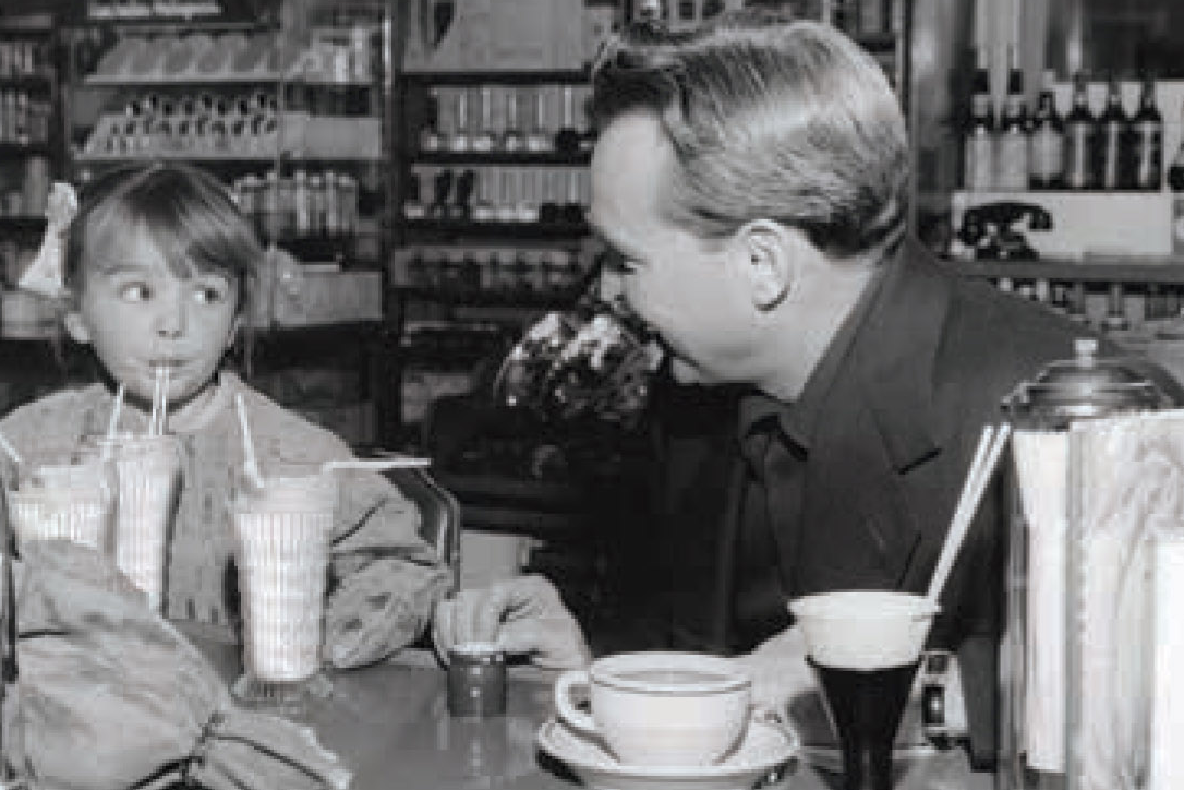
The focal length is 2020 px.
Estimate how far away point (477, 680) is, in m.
1.942
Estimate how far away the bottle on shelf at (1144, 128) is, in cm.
610.9
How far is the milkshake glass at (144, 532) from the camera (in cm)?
206.4
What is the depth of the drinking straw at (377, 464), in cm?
203.1
